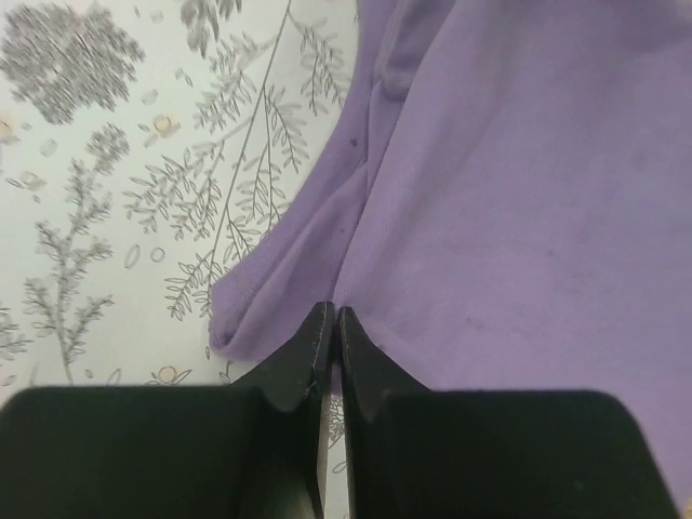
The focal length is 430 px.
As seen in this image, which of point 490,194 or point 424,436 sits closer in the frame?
point 424,436

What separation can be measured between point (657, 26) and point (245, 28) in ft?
0.63

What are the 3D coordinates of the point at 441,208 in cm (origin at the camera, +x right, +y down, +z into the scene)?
(4.6, -2.4, 18.7)

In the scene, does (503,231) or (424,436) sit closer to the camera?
(424,436)

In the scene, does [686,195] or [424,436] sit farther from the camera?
[686,195]

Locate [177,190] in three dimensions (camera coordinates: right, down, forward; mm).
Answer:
(-75, -34, 198)

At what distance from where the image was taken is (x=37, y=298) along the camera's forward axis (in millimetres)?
189

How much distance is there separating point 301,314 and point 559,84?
0.16 meters

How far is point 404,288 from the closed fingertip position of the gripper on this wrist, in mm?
50

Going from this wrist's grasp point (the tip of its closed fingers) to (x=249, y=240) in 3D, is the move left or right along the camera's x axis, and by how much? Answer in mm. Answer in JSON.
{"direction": "left", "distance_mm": 40}

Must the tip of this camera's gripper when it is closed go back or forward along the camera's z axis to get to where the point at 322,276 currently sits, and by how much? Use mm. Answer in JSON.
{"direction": "forward", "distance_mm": 44}

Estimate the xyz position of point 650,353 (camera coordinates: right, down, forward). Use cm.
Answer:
(14.3, 4.1, 19.2)

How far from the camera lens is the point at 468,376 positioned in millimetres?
191

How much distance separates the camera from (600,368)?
7.58 inches

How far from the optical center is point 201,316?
196 millimetres

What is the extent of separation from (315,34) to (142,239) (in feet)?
0.43

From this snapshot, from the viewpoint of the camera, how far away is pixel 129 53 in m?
0.20

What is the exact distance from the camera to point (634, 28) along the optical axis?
0.19m

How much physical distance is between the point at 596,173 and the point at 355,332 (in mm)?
150

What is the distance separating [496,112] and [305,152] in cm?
8.9

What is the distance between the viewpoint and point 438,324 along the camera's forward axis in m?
0.19

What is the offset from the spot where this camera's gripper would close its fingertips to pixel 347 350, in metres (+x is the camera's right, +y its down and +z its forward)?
(0.004, 0.003, -0.049)

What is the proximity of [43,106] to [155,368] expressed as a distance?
0.13 meters

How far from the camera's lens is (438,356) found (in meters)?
0.19

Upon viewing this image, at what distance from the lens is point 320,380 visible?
8.3 centimetres
